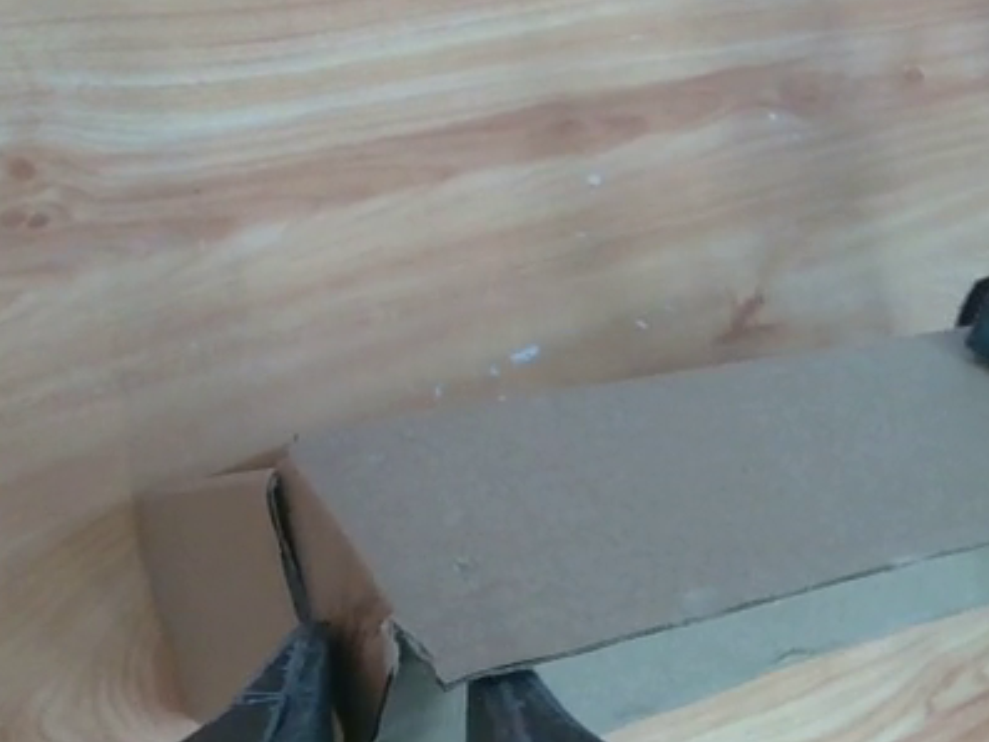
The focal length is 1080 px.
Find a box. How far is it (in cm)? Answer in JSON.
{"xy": [653, 536], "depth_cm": 14.6}
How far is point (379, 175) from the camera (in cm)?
25.9
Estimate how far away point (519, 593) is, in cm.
13.6
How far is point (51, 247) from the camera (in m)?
0.227
